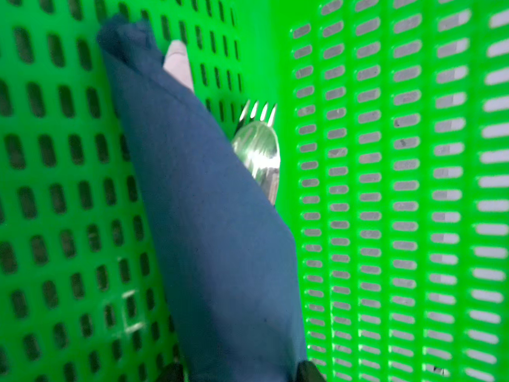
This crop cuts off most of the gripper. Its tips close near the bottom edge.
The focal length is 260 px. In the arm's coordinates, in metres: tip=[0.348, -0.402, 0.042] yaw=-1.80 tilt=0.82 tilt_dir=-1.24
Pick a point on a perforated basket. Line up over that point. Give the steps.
Perforated basket: pixel (438, 101)
Where the gripper would land: (231, 381)
Error right in the picture: about 0.089 m
Error up in the picture: about 0.103 m
Picture right, in the arm's axes = (cos(yaw), sin(yaw)) = (cos(-1.80), sin(-1.80)) = (-0.227, -0.974)
Picture up, in the arm's axes = (-sin(yaw), cos(yaw)) = (0.974, -0.227)
Move = error right * picture right + error up * picture up = 0.089 * (-0.227, -0.974) + 0.103 * (0.974, -0.227) = (0.080, -0.110) m
New position = tip + move = (0.348, -0.402) + (0.080, -0.110) = (0.428, -0.512) m
Length of the move = sqrt(0.080^2 + (-0.110)^2) = 0.136 m
Lined up to begin with (within 0.02 m)? 0.136 >= 0.02, so no
